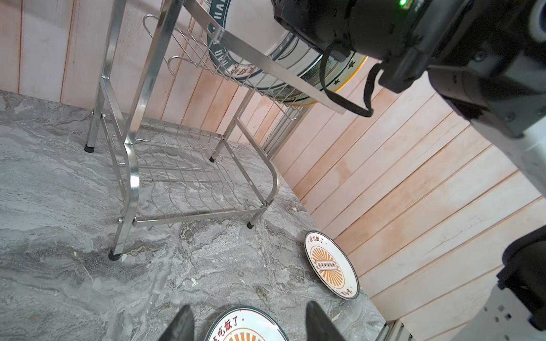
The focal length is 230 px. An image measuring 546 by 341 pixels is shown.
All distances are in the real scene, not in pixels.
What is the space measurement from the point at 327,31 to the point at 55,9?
1.582 ft

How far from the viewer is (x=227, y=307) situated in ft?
1.216

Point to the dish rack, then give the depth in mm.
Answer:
(133, 181), 260 mm

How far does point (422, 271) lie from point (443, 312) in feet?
0.333

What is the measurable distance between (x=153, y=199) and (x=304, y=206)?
0.580 meters

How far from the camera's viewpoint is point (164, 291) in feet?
1.058

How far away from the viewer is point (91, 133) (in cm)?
39.2

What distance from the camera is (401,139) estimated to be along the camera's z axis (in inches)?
28.50

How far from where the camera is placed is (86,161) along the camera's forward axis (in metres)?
0.390

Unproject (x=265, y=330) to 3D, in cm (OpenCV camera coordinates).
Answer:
(-1.5, 26.4, 38.2)

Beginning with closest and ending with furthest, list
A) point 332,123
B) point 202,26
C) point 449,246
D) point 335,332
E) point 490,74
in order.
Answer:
point 335,332 → point 490,74 → point 202,26 → point 449,246 → point 332,123

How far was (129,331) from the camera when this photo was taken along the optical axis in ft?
0.860

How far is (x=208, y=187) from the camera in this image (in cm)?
55.5

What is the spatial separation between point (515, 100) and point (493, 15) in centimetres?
4.8

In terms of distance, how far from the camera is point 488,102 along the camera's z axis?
0.158 metres

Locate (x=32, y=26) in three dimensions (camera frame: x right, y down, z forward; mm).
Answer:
(-419, -235, 366)

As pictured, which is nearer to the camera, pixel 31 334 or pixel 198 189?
pixel 31 334

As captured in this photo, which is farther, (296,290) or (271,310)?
(296,290)
